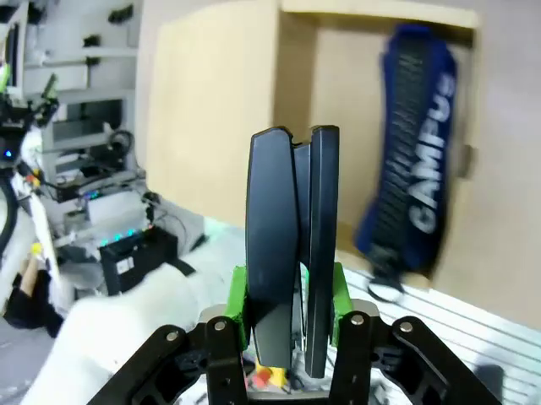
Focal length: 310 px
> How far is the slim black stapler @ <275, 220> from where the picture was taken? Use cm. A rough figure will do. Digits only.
12
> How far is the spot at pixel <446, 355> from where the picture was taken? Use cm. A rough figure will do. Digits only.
8
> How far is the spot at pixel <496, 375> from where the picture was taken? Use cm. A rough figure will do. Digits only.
39
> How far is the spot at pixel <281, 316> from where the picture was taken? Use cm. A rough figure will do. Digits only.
13
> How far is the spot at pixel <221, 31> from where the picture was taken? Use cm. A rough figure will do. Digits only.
29
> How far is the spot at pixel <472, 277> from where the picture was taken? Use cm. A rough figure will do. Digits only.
29
